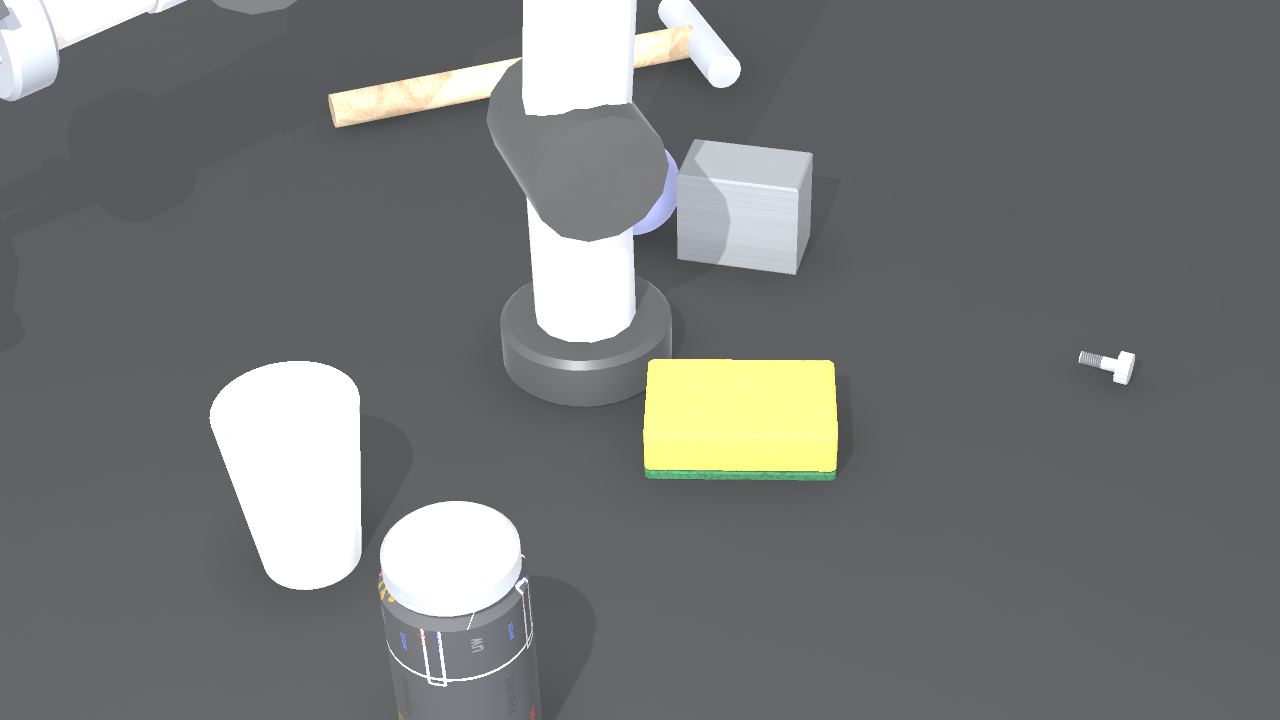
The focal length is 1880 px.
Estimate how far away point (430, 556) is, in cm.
84.5
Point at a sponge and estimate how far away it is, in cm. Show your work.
Position in the image: (740, 420)
Edges: (644, 419), (836, 420)
Apparent size = sqrt((836 - 644)^2 + (420 - 419)^2) = 192 px
Real size: about 10.8 cm
Distance = focal length * real size / apparent size = 1880 * 10.8 / 192 = 105.8 cm
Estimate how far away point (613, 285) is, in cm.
110.2
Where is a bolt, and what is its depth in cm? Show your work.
Position in the image: (1111, 364)
Edges: (1080, 357), (1132, 369)
Apparent size = sqrt((1132 - 1080)^2 + (369 - 357)^2) = 53 px
Real size: about 3.2 cm
Distance = focal length * real size / apparent size = 1880 * 3.2 / 53 = 113.5 cm
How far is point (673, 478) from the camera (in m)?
1.07
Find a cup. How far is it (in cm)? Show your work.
Position in the image: (299, 484)
Edges: (284, 362), (287, 586)
Apparent size = sqrt((287 - 284)^2 + (586 - 362)^2) = 224 px
Real size: about 12.1 cm
Distance = focal length * real size / apparent size = 1880 * 12.1 / 224 = 101.6 cm
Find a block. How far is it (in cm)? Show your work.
Position in the image: (744, 206)
Edges: (677, 199), (810, 214)
Apparent size = sqrt((810 - 677)^2 + (214 - 199)^2) = 134 px
Real size: about 8.6 cm
Distance = focal length * real size / apparent size = 1880 * 8.6 / 134 = 120.7 cm
